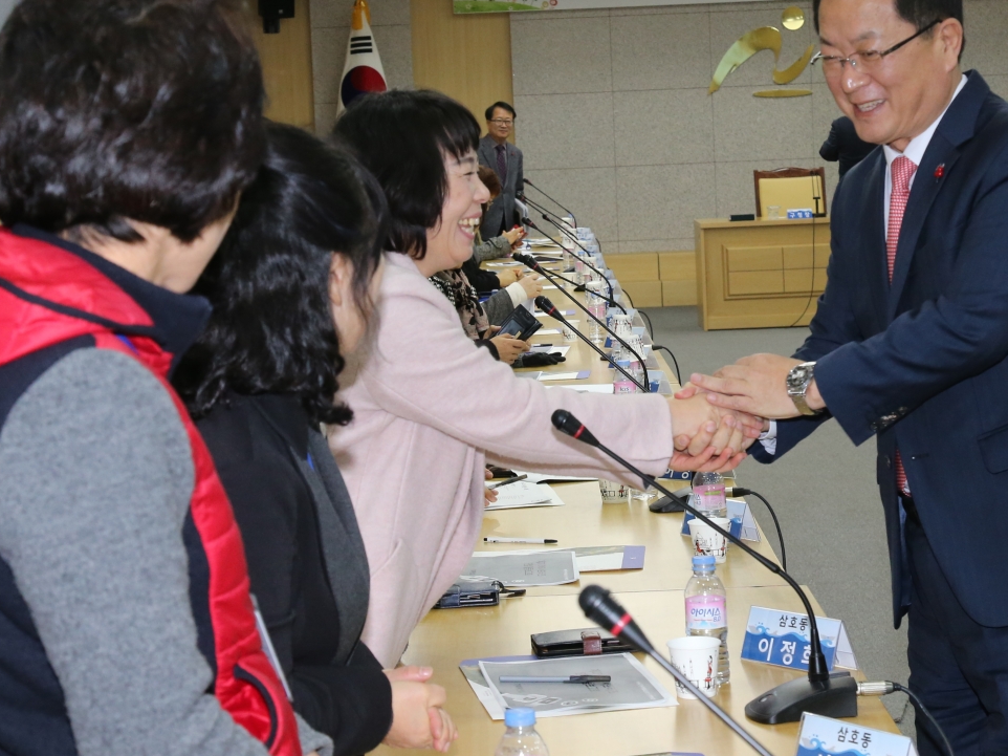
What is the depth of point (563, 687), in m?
1.824
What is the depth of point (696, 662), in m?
1.745
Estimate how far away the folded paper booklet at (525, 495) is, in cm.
292.2
